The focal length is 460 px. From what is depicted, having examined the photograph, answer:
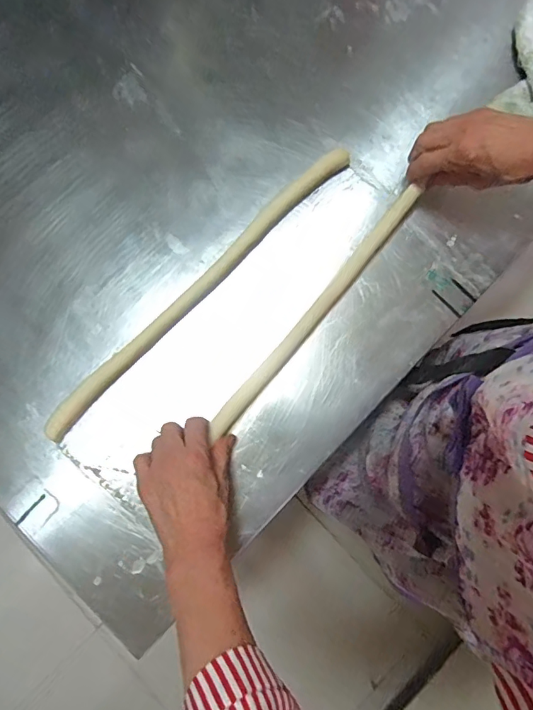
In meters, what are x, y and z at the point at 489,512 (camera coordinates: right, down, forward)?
(0.113, 0.080, 0.233)

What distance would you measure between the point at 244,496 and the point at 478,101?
21.62 inches

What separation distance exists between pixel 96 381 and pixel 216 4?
0.50 meters

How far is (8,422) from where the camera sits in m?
0.50

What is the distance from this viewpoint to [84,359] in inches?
20.07

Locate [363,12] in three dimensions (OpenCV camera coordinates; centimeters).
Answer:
(12.5, -44.1, 59.1)

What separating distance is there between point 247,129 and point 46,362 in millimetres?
361

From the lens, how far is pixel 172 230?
0.54 m

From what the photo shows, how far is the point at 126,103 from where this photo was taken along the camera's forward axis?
1.868 ft

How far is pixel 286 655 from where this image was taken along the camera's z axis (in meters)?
1.23

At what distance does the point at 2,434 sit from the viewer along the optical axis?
49.6cm

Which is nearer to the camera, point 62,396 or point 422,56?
point 62,396

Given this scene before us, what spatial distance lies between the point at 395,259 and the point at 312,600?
1.14 metres

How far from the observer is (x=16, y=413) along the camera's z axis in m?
0.50

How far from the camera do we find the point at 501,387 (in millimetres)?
238

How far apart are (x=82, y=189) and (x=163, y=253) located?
131 mm

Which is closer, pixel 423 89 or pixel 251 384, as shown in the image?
pixel 251 384

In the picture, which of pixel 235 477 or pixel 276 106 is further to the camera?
pixel 276 106

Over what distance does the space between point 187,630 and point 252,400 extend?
0.741ft

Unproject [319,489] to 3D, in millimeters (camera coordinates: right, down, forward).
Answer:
(81, 205, 701)

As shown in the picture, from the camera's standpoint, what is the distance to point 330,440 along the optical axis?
49.8cm
